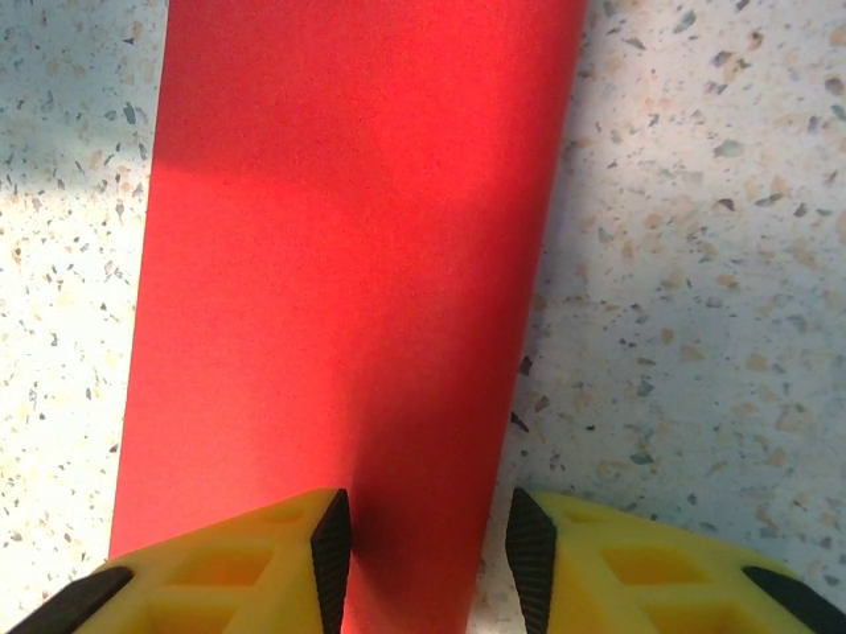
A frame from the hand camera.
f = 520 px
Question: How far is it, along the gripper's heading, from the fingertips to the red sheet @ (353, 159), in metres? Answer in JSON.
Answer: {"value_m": 0.030}

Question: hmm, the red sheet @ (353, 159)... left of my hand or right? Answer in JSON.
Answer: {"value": "left"}

